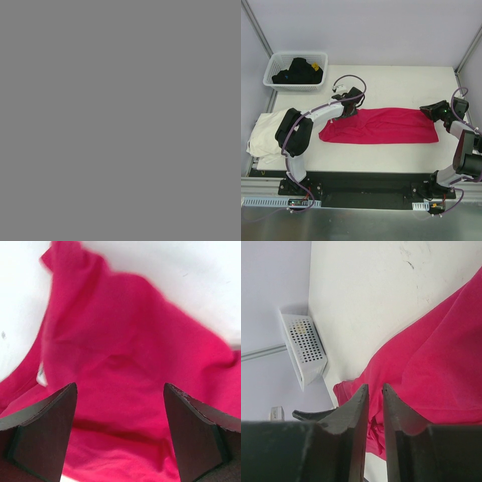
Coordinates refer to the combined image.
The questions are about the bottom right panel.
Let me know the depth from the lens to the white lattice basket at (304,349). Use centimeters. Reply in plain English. In camera coordinates, the white lattice basket at (304,349) has a depth of 69.1cm.
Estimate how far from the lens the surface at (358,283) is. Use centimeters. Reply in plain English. The surface at (358,283) lies at roughly 33.2cm from the camera.
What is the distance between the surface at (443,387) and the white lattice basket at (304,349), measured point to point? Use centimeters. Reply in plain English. In the real scene, the surface at (443,387) and the white lattice basket at (304,349) are separated by 56.7cm, point to point.
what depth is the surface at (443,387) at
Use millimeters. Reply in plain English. The depth of the surface at (443,387) is 204mm.
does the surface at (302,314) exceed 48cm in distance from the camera yes
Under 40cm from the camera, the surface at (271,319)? no
